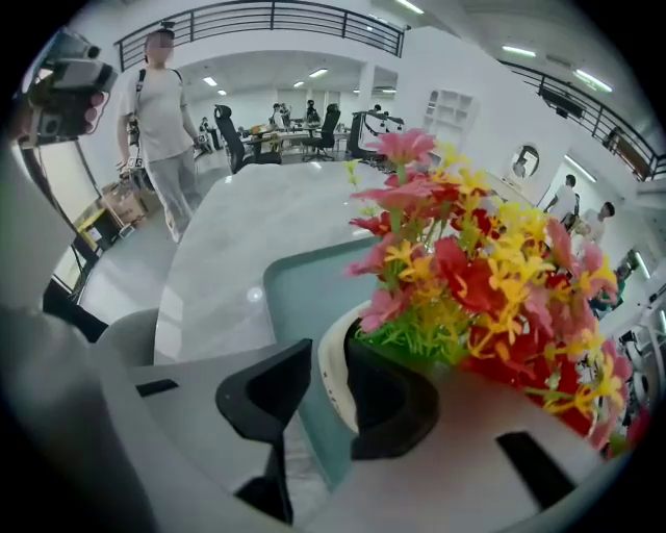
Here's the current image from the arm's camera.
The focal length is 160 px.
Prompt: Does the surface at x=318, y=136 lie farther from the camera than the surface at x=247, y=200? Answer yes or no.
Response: Yes

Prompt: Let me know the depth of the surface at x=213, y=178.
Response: 246 centimetres

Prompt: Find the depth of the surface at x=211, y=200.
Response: 38 centimetres

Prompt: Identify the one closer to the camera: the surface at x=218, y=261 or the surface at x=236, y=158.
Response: The surface at x=218, y=261

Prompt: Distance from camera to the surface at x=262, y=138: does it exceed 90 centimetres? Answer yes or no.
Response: Yes

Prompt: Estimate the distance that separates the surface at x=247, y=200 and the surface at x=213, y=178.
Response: 337 centimetres

